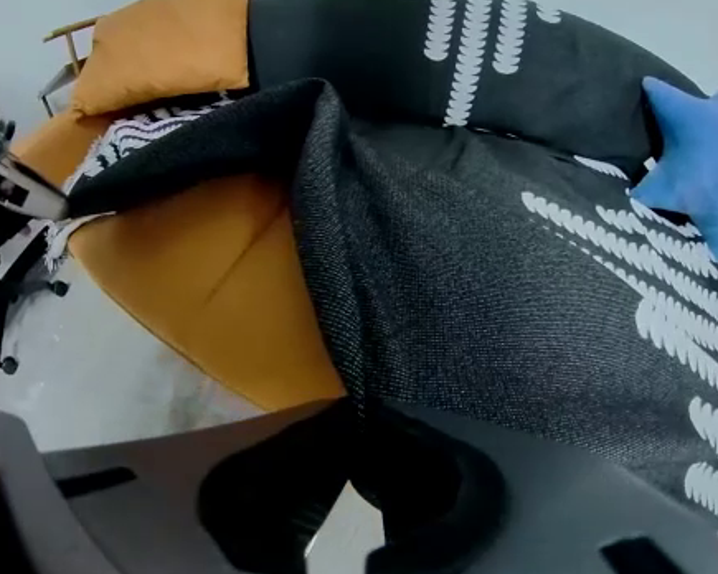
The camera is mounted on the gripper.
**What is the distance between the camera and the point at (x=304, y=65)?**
43.7 cm

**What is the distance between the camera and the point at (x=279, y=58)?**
44.0 cm

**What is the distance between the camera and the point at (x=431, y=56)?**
35.0 cm

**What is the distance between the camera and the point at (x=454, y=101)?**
38.9 cm

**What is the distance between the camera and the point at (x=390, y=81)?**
40.9 cm

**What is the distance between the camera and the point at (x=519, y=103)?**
33.9 cm

